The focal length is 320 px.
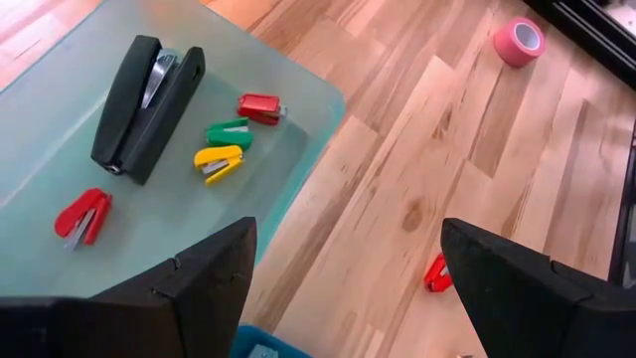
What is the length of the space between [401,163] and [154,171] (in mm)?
237

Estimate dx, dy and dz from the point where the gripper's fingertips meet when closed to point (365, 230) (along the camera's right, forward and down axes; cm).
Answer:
(3.3, 19.9, 2.7)

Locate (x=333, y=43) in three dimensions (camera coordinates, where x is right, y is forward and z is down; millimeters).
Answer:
(15, 359, -155)

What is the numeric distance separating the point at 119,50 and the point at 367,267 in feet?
0.920

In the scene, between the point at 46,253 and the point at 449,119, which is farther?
the point at 449,119

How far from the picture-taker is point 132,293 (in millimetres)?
59

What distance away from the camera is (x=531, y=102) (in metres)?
0.433

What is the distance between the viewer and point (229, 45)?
0.267m

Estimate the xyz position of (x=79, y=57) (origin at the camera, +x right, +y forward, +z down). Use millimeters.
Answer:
(-172, 228, -90)

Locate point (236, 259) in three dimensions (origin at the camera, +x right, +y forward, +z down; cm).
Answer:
(-2.3, 8.7, 2.1)

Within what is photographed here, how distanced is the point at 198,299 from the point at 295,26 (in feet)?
1.127

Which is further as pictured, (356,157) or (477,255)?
(356,157)

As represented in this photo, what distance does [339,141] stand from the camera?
328 mm

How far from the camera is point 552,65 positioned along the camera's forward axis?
47.2 centimetres

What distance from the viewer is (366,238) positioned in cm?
30.7

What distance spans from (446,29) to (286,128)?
274mm

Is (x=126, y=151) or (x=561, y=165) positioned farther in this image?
(x=561, y=165)

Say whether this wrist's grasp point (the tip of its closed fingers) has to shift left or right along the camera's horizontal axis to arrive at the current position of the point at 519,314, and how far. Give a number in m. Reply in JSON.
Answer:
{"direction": "right", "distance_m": 0.034}

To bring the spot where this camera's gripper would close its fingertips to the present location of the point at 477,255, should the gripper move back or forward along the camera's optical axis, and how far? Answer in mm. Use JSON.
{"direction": "back", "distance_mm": 24}

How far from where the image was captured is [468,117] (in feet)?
1.280

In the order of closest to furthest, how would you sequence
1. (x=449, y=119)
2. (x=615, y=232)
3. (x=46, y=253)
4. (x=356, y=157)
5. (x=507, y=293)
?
1. (x=507, y=293)
2. (x=46, y=253)
3. (x=356, y=157)
4. (x=449, y=119)
5. (x=615, y=232)

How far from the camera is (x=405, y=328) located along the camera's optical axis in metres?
0.294

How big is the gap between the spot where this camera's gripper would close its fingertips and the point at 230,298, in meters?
0.044

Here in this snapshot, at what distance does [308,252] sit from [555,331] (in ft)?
0.770

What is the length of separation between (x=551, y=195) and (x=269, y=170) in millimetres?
347

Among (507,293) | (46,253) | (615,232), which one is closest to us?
(507,293)

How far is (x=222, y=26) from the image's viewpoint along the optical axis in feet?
0.834
